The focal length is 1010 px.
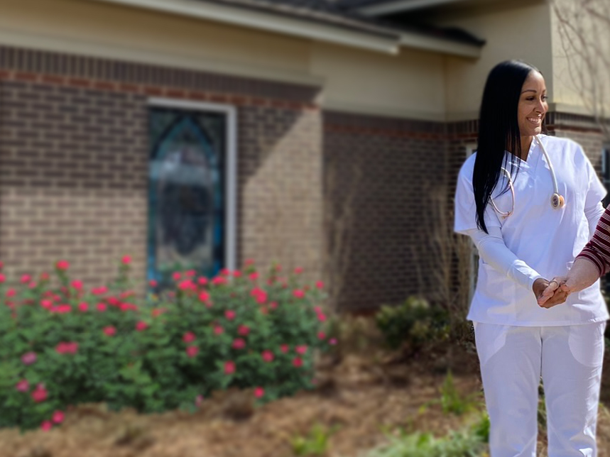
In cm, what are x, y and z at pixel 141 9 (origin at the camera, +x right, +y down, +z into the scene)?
(-169, -228, 1053)

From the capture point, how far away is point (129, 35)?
1059 cm

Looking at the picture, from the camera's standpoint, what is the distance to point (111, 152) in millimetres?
10421

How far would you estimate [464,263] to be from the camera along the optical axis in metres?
1.20

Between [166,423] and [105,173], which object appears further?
[105,173]

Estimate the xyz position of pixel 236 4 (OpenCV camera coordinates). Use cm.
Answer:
(-71, -236, 1056)

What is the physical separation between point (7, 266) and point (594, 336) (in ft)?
30.3

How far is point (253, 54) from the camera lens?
38.0 ft

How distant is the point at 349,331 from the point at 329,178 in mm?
2855

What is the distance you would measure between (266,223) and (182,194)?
1057mm

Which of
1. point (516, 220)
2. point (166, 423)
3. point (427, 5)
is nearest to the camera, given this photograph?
point (516, 220)

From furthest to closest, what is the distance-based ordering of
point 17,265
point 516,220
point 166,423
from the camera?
1. point 17,265
2. point 166,423
3. point 516,220

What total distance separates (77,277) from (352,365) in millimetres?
2905

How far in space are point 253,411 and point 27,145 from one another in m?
3.60

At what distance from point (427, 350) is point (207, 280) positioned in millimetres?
7578

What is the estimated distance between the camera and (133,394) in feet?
26.2

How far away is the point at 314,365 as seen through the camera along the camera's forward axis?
350 inches

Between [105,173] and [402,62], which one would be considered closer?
[105,173]

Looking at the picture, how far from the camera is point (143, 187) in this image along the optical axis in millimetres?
10676

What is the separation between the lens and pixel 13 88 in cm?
972

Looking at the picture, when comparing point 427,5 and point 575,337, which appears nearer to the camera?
point 575,337

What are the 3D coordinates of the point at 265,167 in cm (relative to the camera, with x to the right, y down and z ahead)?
(-45, -71, 1157)

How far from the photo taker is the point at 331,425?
293 inches
